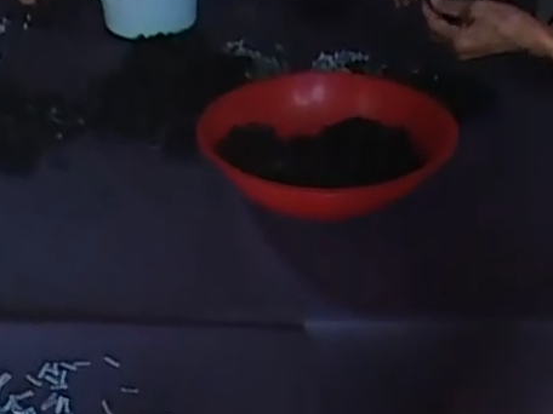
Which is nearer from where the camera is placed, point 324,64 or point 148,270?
point 148,270

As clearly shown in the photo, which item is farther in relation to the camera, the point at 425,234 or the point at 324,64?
the point at 324,64

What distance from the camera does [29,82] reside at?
101.7 cm

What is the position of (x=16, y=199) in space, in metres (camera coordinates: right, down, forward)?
(-0.285, -0.009, 0.807)

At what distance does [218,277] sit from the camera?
31.42 inches

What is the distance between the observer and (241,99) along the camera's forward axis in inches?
32.70

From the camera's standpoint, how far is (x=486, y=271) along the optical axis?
2.796 feet

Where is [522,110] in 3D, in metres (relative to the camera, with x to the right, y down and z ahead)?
(0.270, -0.106, 0.870)

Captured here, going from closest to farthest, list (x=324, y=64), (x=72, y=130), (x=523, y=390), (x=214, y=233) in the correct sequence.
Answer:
(x=523, y=390), (x=214, y=233), (x=72, y=130), (x=324, y=64)

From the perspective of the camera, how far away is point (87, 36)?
1.133 metres

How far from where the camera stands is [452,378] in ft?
2.152

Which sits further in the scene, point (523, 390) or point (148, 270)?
point (148, 270)

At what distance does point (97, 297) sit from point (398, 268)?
1.060 ft

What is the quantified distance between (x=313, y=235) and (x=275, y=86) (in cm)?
18.3

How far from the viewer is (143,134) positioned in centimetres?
99.4

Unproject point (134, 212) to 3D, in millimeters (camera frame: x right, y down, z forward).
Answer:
(-150, 6, 784)

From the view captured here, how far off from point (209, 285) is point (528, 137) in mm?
379

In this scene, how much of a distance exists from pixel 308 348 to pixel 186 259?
209 mm

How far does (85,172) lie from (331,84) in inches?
11.79

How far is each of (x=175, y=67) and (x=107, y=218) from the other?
36.2 cm

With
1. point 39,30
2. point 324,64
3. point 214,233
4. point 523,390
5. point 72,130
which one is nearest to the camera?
point 523,390

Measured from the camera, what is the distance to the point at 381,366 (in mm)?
639

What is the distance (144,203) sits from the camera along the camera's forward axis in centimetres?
78.9
